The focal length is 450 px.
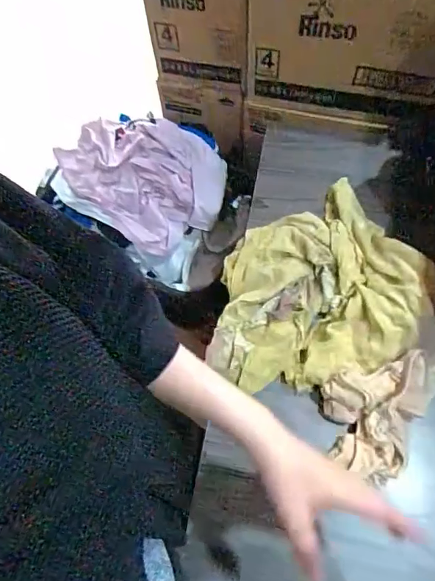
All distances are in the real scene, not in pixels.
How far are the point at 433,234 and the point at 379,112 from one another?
0.305 m

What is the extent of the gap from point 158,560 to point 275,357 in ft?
1.043

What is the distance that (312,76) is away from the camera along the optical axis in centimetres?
89.4

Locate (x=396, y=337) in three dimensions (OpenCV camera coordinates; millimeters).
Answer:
(241, 64, 605)

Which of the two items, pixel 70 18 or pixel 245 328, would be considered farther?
pixel 70 18

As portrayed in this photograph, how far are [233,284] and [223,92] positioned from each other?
1.713 ft

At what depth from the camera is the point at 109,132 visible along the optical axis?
1015 millimetres

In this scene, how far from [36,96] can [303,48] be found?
625 mm

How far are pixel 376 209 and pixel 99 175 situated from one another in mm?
604

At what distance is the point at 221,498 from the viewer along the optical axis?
582 millimetres

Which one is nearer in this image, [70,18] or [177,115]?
[70,18]

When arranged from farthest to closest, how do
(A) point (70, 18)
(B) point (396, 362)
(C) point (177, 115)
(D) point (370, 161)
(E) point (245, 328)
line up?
1. (C) point (177, 115)
2. (A) point (70, 18)
3. (D) point (370, 161)
4. (E) point (245, 328)
5. (B) point (396, 362)

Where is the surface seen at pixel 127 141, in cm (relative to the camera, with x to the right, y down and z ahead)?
(-19.9, -33.0, 99.2)

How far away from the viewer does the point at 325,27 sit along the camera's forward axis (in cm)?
80.7

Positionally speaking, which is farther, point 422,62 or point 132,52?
point 132,52

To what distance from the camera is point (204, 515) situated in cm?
57.8

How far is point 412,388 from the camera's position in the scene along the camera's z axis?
0.583 metres

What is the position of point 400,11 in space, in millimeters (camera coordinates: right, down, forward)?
(314, -480, 768)

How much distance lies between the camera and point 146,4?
2.868ft

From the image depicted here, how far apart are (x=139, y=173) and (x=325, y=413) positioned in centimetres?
64.0

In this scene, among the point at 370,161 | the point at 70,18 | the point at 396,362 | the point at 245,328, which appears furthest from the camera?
the point at 70,18

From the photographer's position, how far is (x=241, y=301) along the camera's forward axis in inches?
26.33

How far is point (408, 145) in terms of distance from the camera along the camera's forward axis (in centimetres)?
78.1
